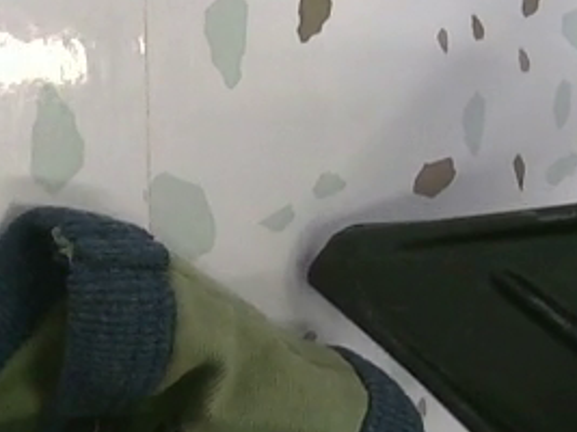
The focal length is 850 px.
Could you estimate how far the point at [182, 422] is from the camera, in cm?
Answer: 13.6
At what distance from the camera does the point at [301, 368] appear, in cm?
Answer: 15.5
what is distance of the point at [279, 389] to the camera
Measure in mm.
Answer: 150
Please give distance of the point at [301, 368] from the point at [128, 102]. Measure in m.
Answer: 0.057
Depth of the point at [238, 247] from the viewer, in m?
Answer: 0.165
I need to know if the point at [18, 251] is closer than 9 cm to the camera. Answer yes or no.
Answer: No
